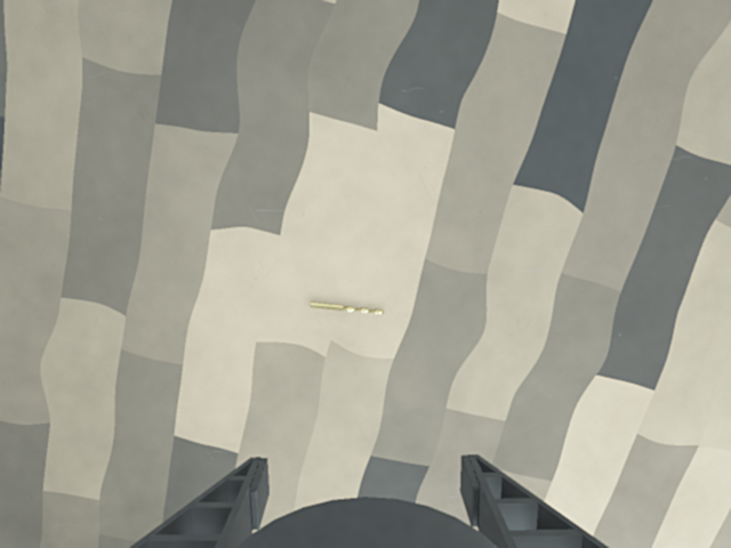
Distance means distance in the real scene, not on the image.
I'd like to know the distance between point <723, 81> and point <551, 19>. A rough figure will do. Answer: 0.12m.
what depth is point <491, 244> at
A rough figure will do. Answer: 0.32m.
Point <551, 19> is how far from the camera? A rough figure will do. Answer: 0.29m.
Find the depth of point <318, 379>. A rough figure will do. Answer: 0.34m.
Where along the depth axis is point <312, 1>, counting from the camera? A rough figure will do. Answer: 0.29m.
